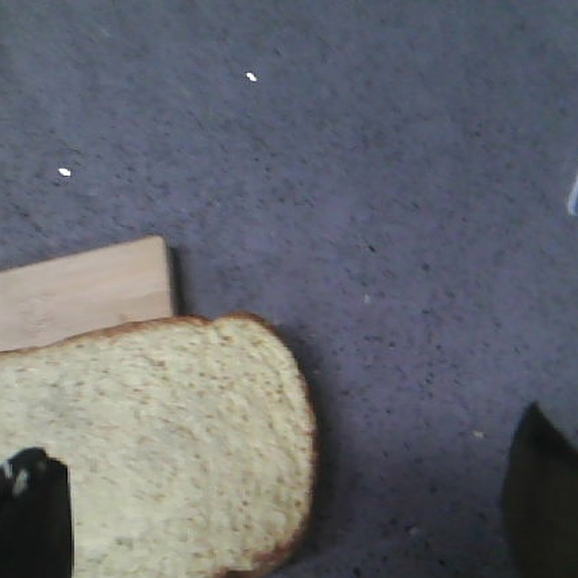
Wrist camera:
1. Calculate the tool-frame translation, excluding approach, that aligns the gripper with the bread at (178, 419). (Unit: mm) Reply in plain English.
To center the bread at (178, 419) on the tool axis, the gripper moves 39 millimeters to the left and 59 millimeters down.
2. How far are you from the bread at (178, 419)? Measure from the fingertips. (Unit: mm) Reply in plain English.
The gap from the gripper tips to the bread at (178, 419) is around 146 millimeters.
